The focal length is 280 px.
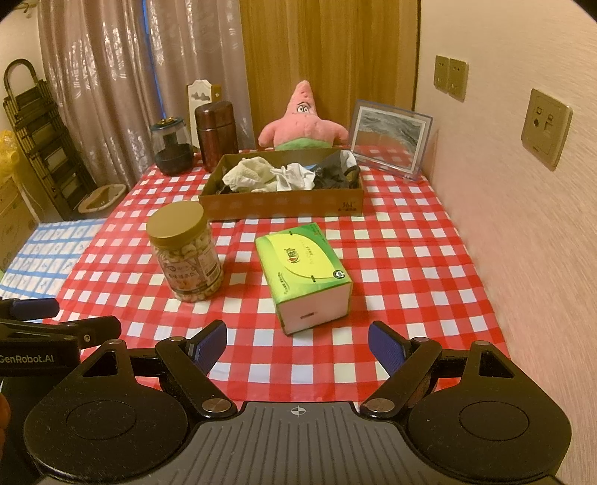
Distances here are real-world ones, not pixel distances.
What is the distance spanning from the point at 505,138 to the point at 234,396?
1.789 feet

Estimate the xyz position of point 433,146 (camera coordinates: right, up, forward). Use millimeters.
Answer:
(353, 294, 630)

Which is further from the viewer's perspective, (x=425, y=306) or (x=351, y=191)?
(x=351, y=191)

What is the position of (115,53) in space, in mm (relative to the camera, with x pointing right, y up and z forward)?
(-1204, 1346, 1150)

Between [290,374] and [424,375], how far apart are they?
0.947 ft

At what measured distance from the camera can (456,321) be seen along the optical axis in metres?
0.368

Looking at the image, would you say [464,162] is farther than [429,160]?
No

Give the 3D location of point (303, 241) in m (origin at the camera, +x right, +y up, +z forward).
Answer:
(0.006, 0.023, 0.390)

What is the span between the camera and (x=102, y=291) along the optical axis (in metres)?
0.445

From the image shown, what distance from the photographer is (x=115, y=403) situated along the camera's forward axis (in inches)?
2.14

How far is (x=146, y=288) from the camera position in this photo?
452 mm

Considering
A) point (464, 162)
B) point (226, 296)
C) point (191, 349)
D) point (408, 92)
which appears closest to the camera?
point (191, 349)

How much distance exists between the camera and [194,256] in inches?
14.89

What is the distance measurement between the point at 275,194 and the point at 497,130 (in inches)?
16.95

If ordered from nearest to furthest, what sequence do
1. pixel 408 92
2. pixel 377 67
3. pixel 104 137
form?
1. pixel 377 67
2. pixel 408 92
3. pixel 104 137

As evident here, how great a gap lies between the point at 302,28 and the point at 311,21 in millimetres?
35

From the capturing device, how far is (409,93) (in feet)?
2.266

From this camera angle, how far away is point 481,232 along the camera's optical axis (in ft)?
1.403

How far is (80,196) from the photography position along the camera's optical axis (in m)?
1.809

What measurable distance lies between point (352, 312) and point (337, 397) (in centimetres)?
13.1

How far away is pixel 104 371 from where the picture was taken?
0.246 feet

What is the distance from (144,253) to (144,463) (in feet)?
1.858

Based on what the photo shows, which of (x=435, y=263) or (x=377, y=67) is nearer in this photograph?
(x=435, y=263)
